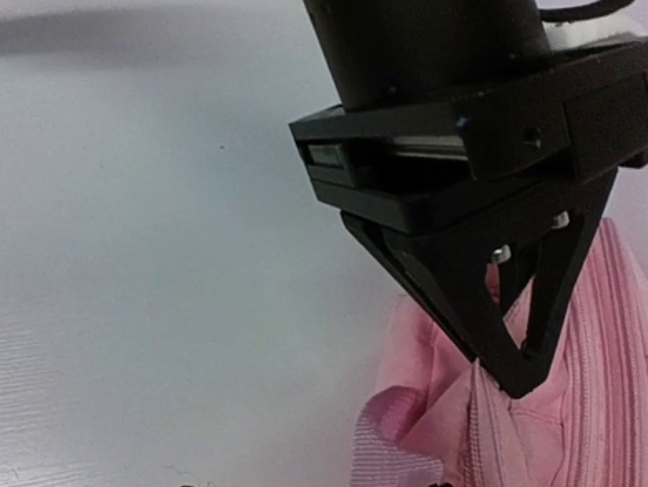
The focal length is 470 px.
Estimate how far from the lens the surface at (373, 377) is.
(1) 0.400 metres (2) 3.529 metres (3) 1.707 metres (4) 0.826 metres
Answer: 1
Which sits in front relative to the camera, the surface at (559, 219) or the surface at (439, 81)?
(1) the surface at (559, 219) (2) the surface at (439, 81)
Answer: 2
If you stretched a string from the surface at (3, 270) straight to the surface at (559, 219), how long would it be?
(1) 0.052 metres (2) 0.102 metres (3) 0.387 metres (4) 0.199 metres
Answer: 3
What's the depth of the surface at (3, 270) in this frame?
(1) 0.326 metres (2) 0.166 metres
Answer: 1
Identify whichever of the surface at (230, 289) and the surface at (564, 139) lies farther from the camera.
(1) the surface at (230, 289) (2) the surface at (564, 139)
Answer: 1
